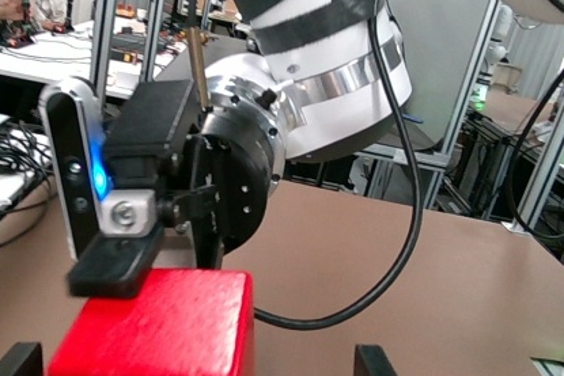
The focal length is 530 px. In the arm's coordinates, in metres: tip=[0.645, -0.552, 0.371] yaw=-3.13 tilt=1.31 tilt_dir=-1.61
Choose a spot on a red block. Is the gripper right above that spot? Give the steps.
Red block: at (152, 368)
Where the gripper would land: (199, 362)
Error right in the image ≈ -0.014 m
Error up in the image ≈ -0.001 m
Image right, in the arm's axes = (cos(yaw), sin(yaw)) = (cos(-3.13), sin(-3.13)) = (-1.000, -0.012)
Image up, in the arm's axes = (-sin(yaw), cos(yaw)) = (0.012, -1.000)
Move = error right × image right + error up × image up = -0.014 × (-1.000, -0.012) + (-0.001) × (0.012, -1.000) = (0.014, 0.001) m
Goal = tip + move = (0.645, -0.552) + (0.014, 0.001) = (0.659, -0.551) m
Distance to move = √(0.014² + 0.001²) = 0.014 m
Lined up (within 0.02 m)? 0.014 < 0.02, so yes
